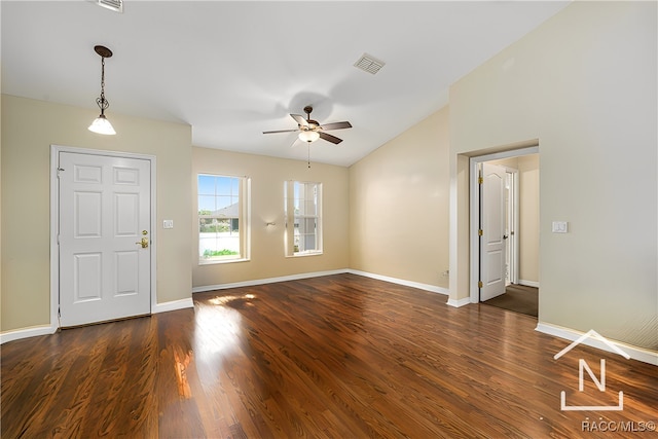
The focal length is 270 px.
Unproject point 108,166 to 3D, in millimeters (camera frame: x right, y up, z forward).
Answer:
(-2928, 710, 3615)

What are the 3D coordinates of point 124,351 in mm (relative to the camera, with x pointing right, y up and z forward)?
(-2090, -1348, 2789)

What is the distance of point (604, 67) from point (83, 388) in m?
5.59

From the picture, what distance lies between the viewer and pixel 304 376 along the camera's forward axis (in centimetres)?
227

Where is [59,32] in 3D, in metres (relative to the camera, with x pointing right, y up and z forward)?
(-2.43, 1.68, 2.45)

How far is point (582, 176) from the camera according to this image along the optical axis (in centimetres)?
292

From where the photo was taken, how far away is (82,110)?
3.45 m

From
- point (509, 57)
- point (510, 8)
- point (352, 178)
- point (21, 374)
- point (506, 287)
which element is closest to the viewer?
point (21, 374)

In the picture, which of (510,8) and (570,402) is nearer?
(570,402)

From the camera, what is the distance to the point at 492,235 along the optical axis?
4.46 metres

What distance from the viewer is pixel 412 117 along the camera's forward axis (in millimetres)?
4945

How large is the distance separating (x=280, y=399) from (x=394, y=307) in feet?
8.16

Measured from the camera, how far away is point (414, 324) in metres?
3.43

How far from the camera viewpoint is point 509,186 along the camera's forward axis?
5469 millimetres

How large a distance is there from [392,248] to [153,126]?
471cm

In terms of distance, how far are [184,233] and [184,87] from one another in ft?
6.73

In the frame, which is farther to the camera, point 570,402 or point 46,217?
point 46,217

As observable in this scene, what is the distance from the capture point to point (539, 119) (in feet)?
10.6

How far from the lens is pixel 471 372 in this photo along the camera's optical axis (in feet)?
7.63

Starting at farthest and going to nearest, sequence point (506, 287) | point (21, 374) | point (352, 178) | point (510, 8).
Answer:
point (352, 178)
point (506, 287)
point (510, 8)
point (21, 374)

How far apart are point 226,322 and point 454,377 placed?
2695mm

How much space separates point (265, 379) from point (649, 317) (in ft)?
11.6
